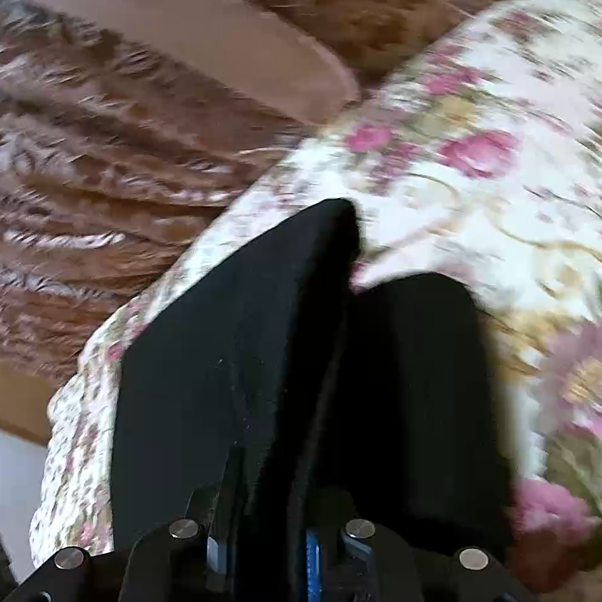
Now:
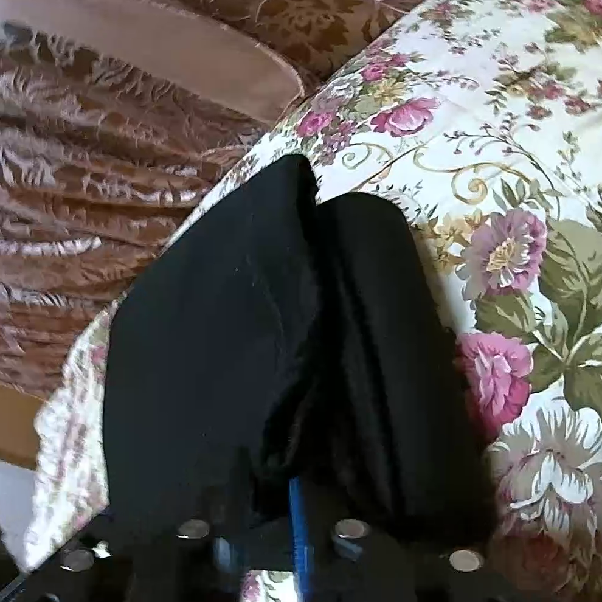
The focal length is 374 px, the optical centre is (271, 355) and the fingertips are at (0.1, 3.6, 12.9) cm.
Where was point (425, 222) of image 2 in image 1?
[496, 306]
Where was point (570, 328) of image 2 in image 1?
out of view
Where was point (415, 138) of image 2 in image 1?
[491, 184]
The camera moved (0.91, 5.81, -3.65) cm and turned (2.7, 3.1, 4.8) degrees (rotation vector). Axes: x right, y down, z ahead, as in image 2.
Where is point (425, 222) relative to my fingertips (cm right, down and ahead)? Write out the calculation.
In image 1: (496, 306)
Lens distortion: too large to triangulate
Depth ≈ 20.9 cm
Right of the camera ≈ 9.6 cm
Down from the camera ≈ -8.3 cm
Offset = (right, down, depth) - fingertips = (9.6, -8.3, 20.9) - (0.1, 3.6, 12.9) = (9.5, -11.9, 8.0) cm
Is that point where the fingertips would close? no
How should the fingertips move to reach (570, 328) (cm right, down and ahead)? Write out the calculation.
In image 1: out of view, so can't triangulate
Depth ≈ 12.0 cm
Right of the camera ≈ 12.6 cm
Down from the camera ≈ -1.2 cm
Offset = (right, down, depth) - fingertips = (12.6, -1.2, 12.0) - (0.1, 3.6, 12.9) = (12.5, -4.8, -0.9) cm
Is that point where the fingertips would close? no
